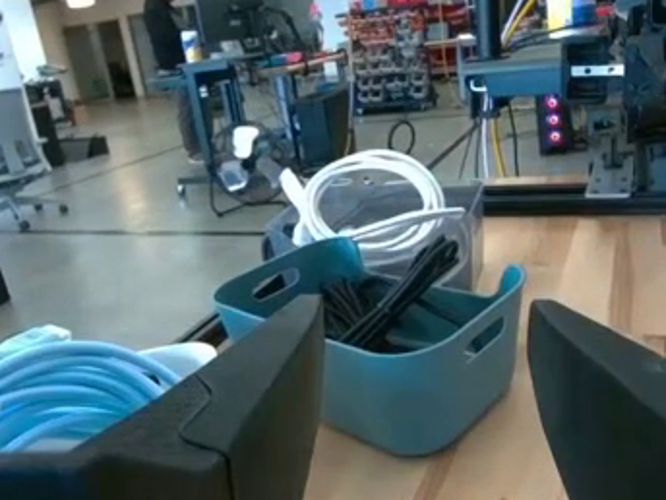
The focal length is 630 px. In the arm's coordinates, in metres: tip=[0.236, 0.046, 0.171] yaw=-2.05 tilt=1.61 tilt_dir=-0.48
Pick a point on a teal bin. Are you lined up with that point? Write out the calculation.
Teal bin: pixel (393, 369)
Going straight down, the gripper lands: below the picture
Offset right in the picture ≈ -0.020 m
Offset up in the picture ≈ 0.196 m
Picture right, in the arm's axes = (cos(yaw), sin(yaw)) = (cos(-2.05), sin(-2.05)) = (-0.461, -0.887)
Picture up, in the arm's axes = (-sin(yaw), cos(yaw)) = (0.887, -0.461)
Move = offset right · picture right + offset up · picture up = -0.020 · (-0.461, -0.887) + 0.196 · (0.887, -0.461) = (0.183, -0.073) m
New position = tip + move = (0.236, 0.046) + (0.183, -0.073) = (0.419, -0.027) m
Length of the move = √(0.183² + (-0.073)²) = 0.197 m
Lined up (within 0.02 m)? 0.197 ≥ 0.02, so no
